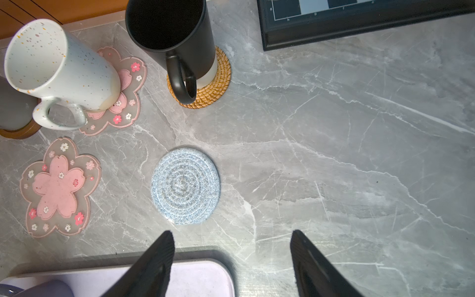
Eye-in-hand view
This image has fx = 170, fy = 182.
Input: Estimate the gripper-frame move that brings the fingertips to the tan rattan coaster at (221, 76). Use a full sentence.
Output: Your fingertips get to the tan rattan coaster at (221, 76) if you move the hand 1.3 cm left, 5.7 cm up and 21.9 cm forward.
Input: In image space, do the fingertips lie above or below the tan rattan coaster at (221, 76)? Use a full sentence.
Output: The fingertips appear below the tan rattan coaster at (221, 76) in the image.
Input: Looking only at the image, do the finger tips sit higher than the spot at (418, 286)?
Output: Yes.
